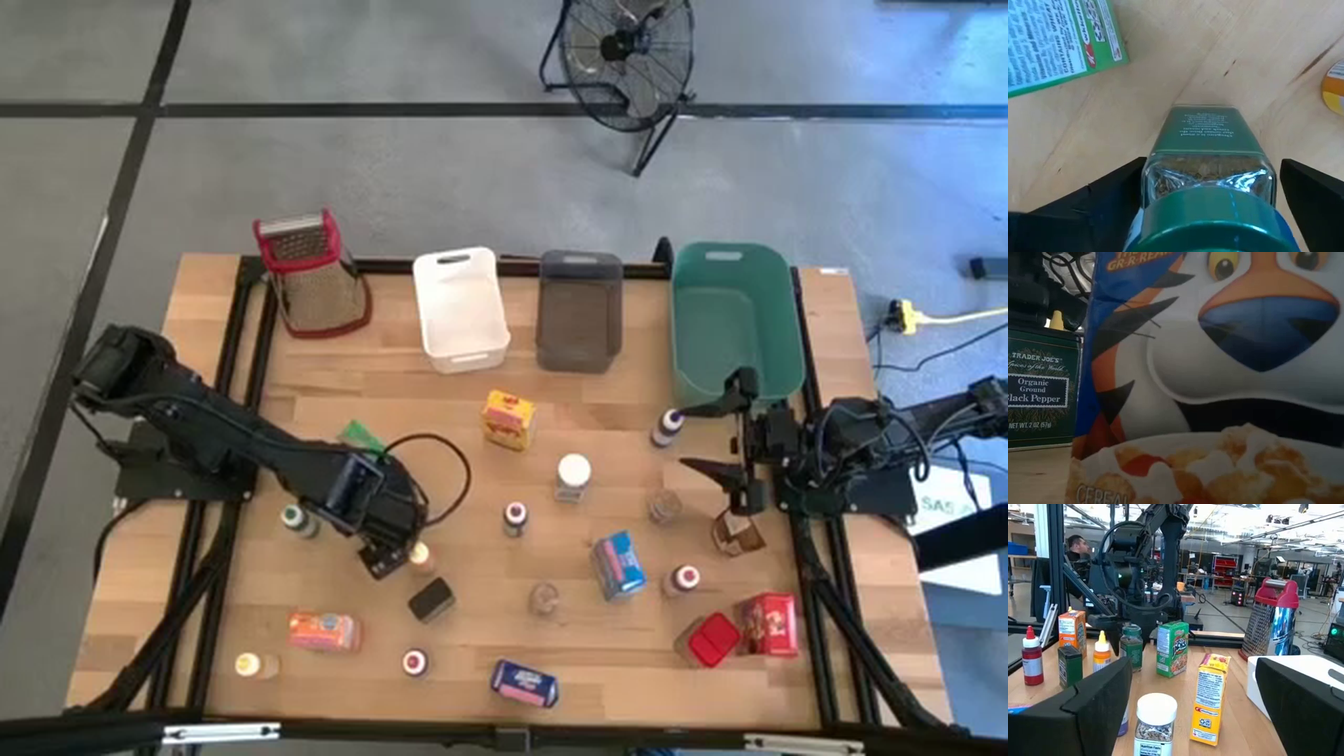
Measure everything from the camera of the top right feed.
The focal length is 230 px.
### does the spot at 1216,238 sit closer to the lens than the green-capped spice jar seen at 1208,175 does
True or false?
True.

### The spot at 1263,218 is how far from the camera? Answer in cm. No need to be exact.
5 cm.

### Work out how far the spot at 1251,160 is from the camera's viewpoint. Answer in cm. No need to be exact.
8 cm.

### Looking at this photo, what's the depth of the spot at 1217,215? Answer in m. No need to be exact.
0.05 m.

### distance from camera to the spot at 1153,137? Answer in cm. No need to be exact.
16 cm.

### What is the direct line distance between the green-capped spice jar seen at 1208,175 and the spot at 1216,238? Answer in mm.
23 mm.

